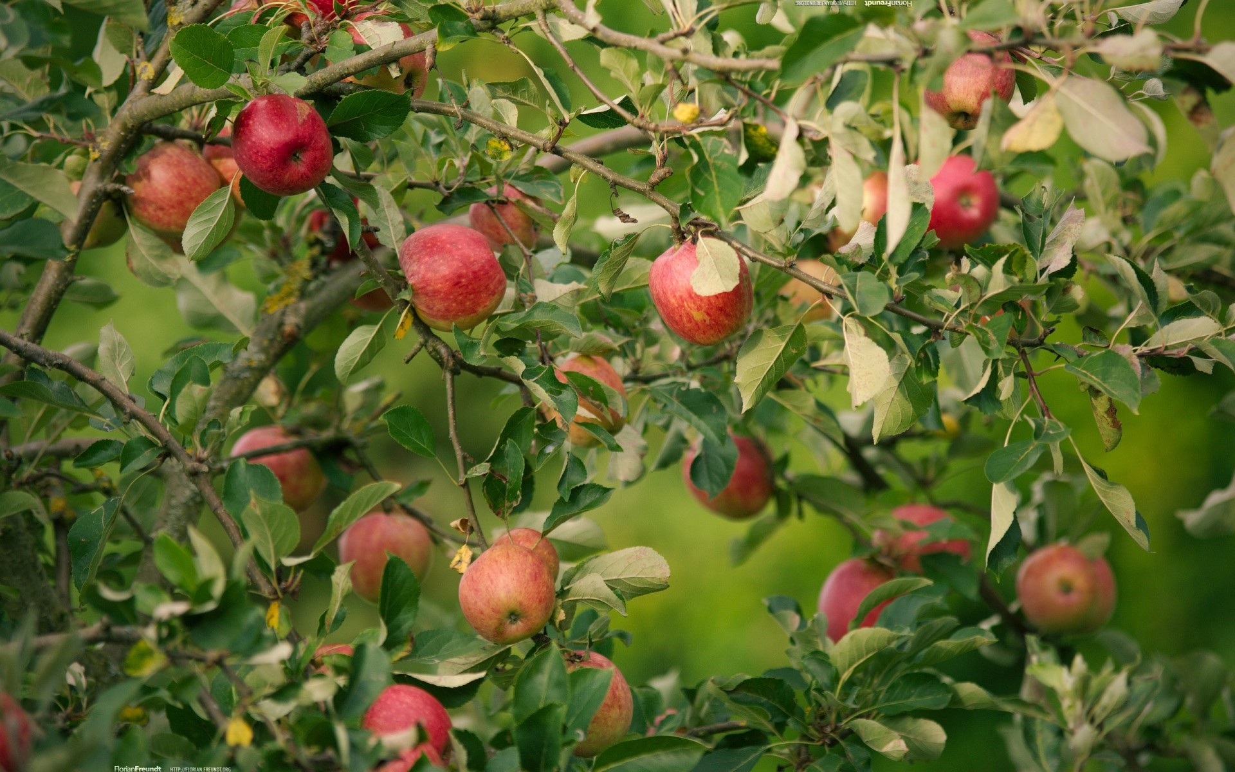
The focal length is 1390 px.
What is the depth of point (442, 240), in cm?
96.3
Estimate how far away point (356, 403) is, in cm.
127.5
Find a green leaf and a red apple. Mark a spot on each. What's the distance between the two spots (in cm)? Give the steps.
Green leaf: at (626, 571), depth ≈ 91.1 cm
Red apple: at (452, 276), depth ≈ 94.5 cm
Gap in the image plane ≈ 23.0 cm
Depth gap = 94.5 − 91.1 = 3.4 cm
Straight-line distance = √(gap in the image plane² + depth gap²) = √(23.0² + 3.4²) = 23.2 cm
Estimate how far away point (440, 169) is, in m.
1.06
